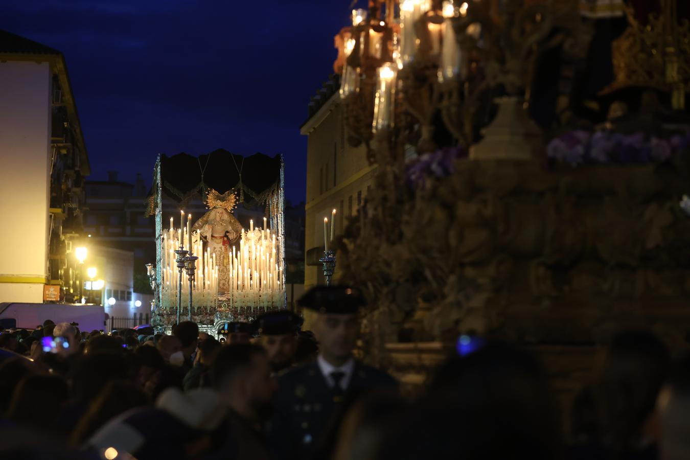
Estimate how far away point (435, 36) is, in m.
9.758
